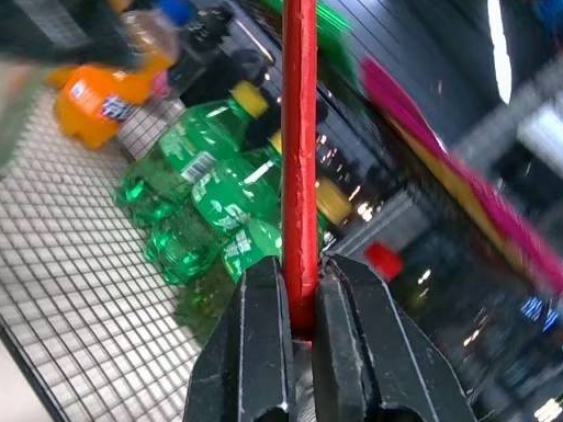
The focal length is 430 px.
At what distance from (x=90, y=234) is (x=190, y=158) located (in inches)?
3.96

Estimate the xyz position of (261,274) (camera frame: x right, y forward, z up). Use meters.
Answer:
(-0.004, 0.085, -0.013)

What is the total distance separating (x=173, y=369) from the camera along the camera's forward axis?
11.35 inches

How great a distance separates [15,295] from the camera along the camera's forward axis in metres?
0.222

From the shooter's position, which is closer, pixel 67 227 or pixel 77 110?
pixel 67 227

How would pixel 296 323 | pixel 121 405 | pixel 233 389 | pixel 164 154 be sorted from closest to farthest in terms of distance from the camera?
pixel 233 389
pixel 296 323
pixel 121 405
pixel 164 154

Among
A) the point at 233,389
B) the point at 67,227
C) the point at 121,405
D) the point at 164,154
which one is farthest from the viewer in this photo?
the point at 164,154

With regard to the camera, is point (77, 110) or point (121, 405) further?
point (77, 110)

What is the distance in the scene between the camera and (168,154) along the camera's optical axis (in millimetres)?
361

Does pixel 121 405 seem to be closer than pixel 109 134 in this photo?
Yes

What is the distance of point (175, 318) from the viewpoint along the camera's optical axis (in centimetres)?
33.3

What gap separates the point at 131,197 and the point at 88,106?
0.095 m

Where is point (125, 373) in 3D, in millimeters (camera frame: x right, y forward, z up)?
(-94, 249, -98)

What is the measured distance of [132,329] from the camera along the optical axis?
282 mm

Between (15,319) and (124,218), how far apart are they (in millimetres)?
176

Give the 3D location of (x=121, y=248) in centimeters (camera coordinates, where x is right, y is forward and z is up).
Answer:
(-13.1, 34.3, -3.0)

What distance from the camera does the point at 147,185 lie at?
0.373m

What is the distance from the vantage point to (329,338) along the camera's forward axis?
0.069 m

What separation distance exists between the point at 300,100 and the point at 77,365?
20.9cm

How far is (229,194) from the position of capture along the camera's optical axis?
334 millimetres

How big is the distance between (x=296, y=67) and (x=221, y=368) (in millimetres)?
58

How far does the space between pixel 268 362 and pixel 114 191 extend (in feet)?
1.222

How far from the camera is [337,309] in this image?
7.4cm
